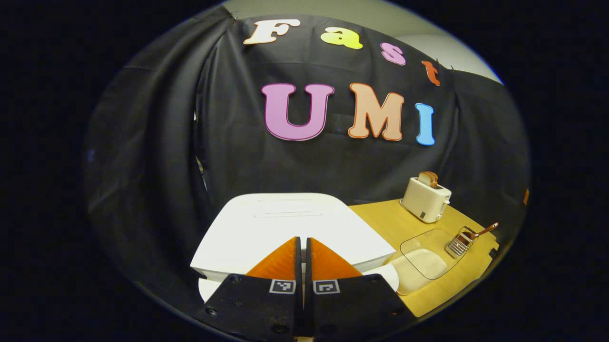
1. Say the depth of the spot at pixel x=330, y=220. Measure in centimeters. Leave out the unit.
21.1
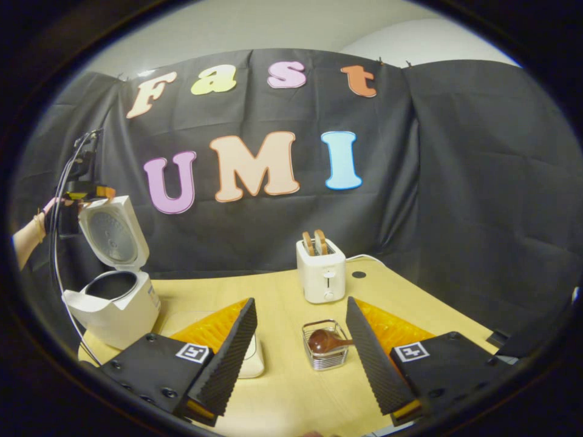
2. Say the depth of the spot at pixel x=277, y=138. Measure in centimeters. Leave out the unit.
77.3
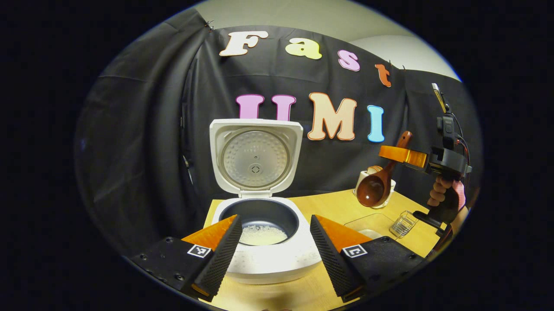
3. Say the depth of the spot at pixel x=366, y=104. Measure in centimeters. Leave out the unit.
66.9
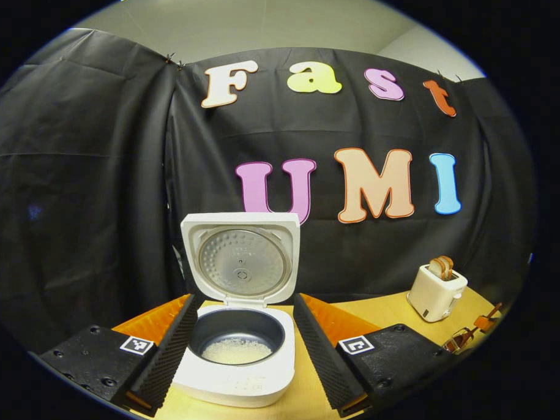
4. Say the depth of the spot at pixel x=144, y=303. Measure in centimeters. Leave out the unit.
52.8
